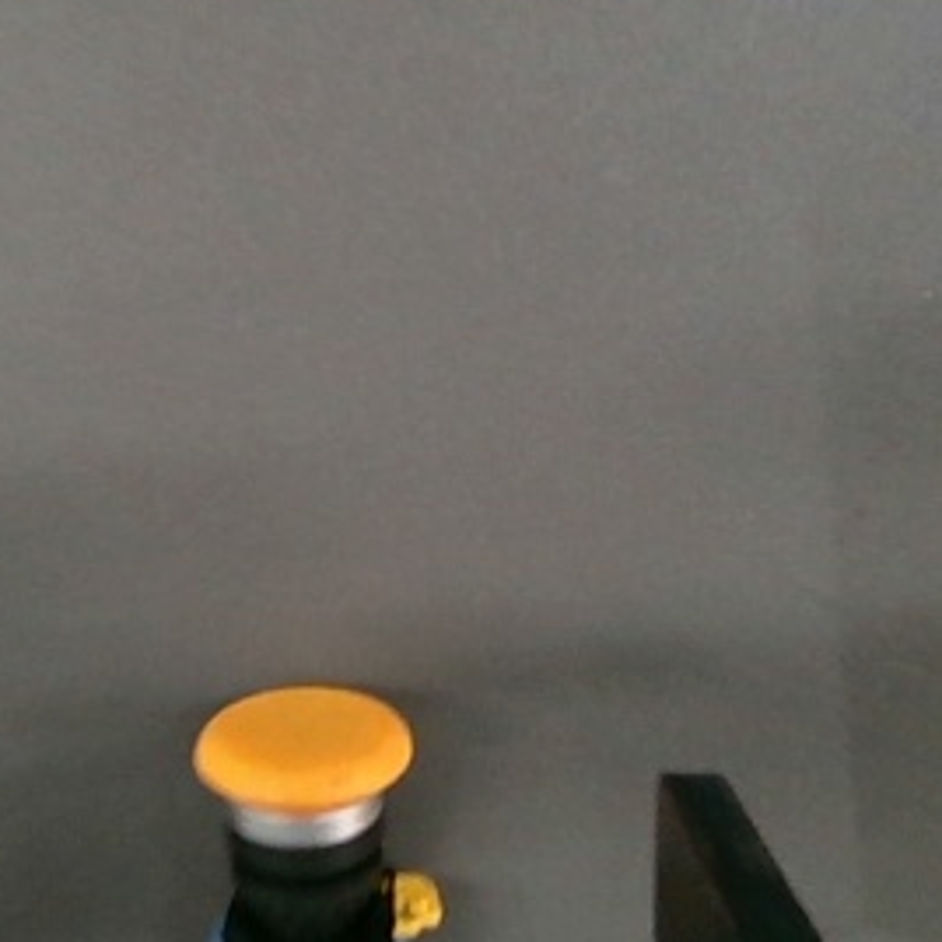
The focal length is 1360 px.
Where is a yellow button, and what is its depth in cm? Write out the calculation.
Location: (285, 751)
Edges: (194, 751), (411, 751)
Apparent span = 411 - 194 = 217 px
Real span ≈ 3.9 cm
Distance from the camera = focal length × real span / apparent span = 1360 × 3.9 / 217 = 24.4 cm
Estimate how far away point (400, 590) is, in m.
0.26
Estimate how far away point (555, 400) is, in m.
0.26
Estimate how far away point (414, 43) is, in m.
0.25
